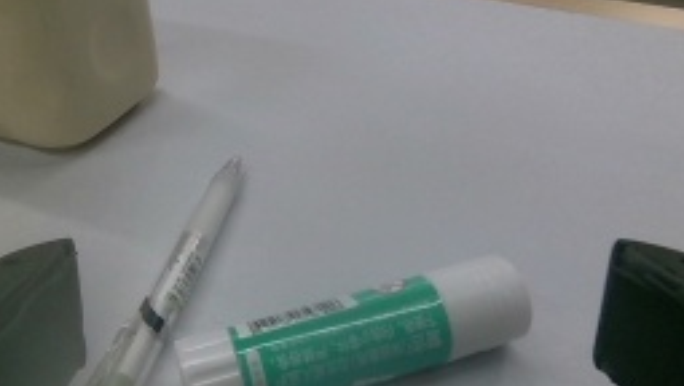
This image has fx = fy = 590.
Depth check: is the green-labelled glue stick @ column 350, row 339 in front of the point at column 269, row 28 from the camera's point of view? yep
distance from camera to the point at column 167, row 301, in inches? roughly 6.8 in
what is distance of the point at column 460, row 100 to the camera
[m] roughly 0.294 m
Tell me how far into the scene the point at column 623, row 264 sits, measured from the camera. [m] roughly 0.091 m
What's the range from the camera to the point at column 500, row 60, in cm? roughly 33.2 cm
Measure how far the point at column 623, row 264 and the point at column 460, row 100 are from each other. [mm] roughly 211 mm
